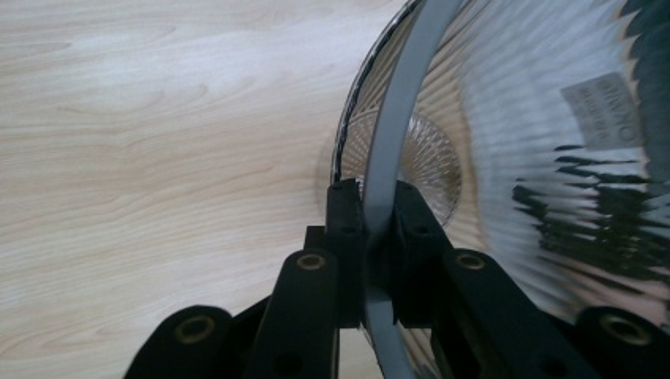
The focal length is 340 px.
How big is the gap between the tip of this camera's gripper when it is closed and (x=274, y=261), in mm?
280

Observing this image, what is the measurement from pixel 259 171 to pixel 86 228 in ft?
0.60

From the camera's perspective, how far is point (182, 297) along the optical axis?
36.0 cm

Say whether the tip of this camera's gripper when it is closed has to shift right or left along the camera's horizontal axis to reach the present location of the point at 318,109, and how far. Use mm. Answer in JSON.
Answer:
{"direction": "left", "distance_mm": 28}

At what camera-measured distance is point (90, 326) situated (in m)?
0.35

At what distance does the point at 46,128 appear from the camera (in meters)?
0.33

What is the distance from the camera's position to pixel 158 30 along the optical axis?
1.120 ft

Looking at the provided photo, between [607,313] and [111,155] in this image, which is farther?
[111,155]

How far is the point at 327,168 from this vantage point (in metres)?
0.38

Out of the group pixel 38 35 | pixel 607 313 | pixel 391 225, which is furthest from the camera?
pixel 38 35

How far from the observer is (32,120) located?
32.9 cm

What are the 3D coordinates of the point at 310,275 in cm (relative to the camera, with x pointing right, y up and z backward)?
(-0.5, -1.7, -6.7)

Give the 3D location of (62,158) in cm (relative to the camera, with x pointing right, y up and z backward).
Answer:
(-26.9, 3.1, -33.5)

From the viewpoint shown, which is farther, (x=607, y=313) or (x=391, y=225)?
(x=391, y=225)

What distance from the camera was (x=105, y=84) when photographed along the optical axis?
337 millimetres

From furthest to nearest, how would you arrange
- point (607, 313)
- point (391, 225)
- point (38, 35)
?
point (38, 35) → point (391, 225) → point (607, 313)

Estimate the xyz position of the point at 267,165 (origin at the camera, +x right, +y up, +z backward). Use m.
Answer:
(-0.071, 0.027, -0.366)

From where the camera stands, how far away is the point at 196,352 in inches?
2.03

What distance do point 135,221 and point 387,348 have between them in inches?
13.25

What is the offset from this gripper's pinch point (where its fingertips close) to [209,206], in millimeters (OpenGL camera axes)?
(-142, -10, -247)

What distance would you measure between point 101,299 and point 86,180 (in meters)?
0.12

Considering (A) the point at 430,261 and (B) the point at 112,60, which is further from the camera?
(B) the point at 112,60

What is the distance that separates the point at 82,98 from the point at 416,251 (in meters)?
0.39

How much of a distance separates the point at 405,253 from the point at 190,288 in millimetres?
341

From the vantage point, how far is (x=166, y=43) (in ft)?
1.13

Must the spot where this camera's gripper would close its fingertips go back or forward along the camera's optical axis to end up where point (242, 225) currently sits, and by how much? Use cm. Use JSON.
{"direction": "forward", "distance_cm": 25.3}

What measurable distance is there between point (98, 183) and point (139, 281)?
0.354 feet
